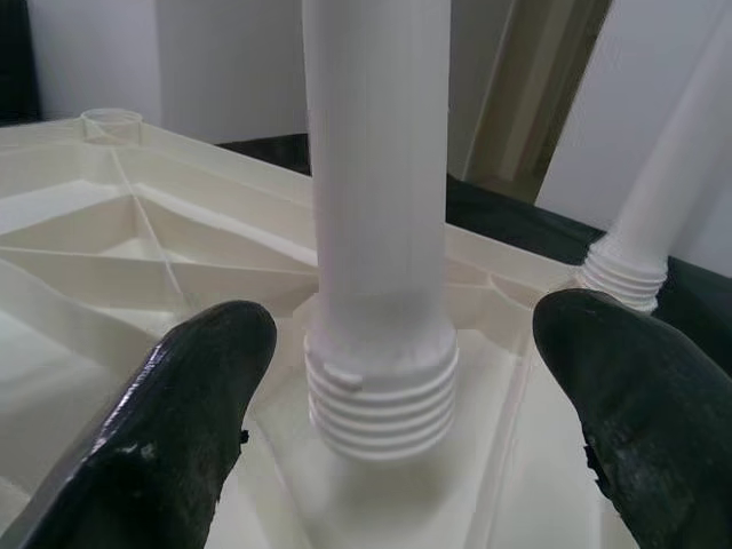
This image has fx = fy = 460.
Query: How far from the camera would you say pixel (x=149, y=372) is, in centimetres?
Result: The depth is 6.7 cm.
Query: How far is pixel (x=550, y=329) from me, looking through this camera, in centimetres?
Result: 9.5 cm or so.
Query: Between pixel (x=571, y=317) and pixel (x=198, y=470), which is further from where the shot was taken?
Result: I'd go with pixel (x=571, y=317).
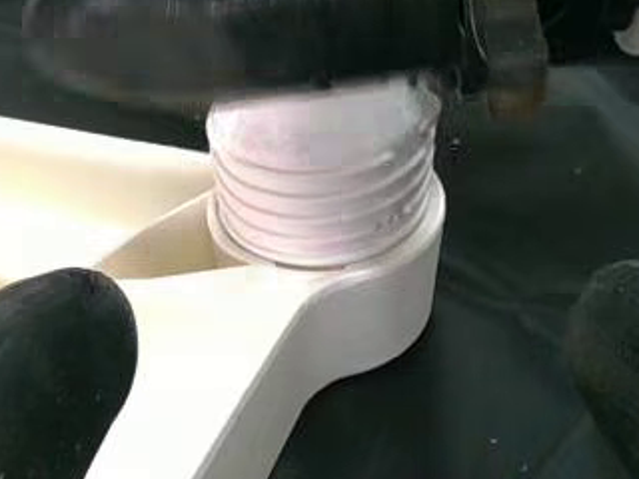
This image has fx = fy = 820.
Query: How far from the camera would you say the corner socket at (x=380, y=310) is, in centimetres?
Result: The depth is 18.7 cm.
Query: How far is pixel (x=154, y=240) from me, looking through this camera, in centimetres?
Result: 19.2 cm or so.
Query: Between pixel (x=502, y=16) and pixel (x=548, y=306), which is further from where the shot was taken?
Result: I'd go with pixel (x=548, y=306).
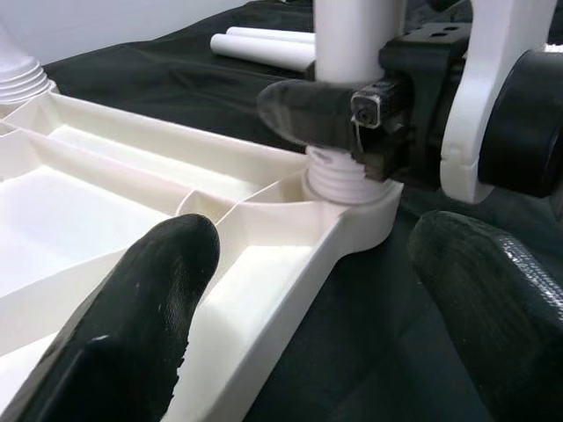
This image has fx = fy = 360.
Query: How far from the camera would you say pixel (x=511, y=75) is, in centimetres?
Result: The depth is 10.8 cm.
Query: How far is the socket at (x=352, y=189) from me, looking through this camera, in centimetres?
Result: 17.4 cm or so.
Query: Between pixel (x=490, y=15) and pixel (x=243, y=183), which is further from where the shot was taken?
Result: I'd go with pixel (x=243, y=183).
